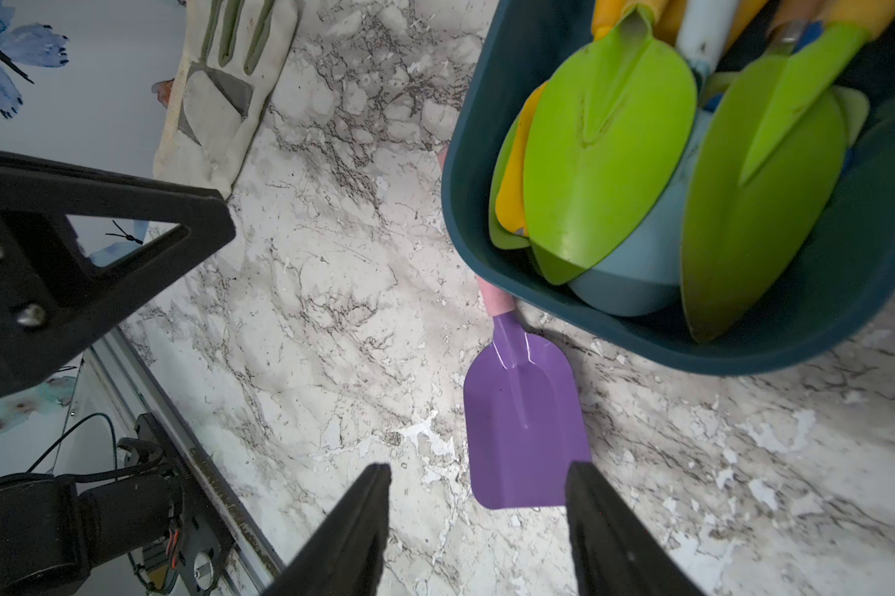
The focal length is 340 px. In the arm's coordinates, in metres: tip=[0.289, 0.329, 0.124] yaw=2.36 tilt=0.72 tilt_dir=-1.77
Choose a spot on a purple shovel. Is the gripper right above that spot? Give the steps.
Purple shovel: at (526, 430)
Where the gripper would land: (554, 412)
Offset right in the image: about -0.017 m
Offset up in the image: about -0.011 m
Image right, in the arm's axes = (cos(yaw), sin(yaw)) = (cos(2.36), sin(2.36)) = (-0.710, 0.704)
Image up, in the arm's axes = (-sin(yaw), cos(yaw)) = (-0.704, -0.710)
Move = offset right * image right + offset up * image up = -0.017 * (-0.710, 0.704) + (-0.011) * (-0.704, -0.710) = (0.020, -0.004) m
New position = tip + move = (0.289, 0.329) + (0.020, -0.004) = (0.309, 0.325) m
Length of the move = sqrt(0.020^2 + (-0.004)^2) = 0.02040 m
Lined up (within 0.02 m)? 0.02040 >= 0.02, so no
